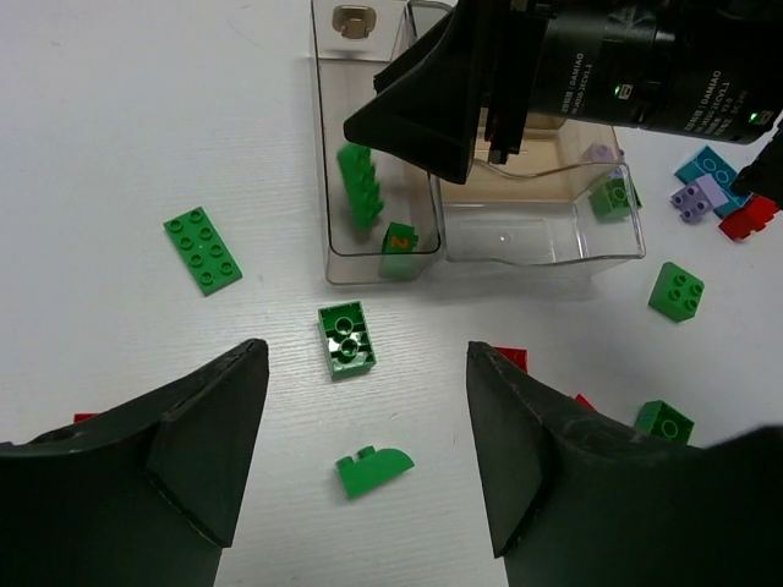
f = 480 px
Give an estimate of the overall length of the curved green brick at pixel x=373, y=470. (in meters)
0.045 meters or so.
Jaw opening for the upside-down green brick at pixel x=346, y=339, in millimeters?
Just about 32 millimeters.
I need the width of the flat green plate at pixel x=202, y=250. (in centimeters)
Probably around 3.2 centimeters.
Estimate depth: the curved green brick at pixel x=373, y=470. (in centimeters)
The camera is 31.0 centimeters from the curved green brick at pixel x=373, y=470.
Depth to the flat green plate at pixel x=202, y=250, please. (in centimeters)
Looks like 35.9 centimeters.
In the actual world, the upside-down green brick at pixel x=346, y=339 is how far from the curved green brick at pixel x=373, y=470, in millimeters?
They're about 90 millimeters apart.
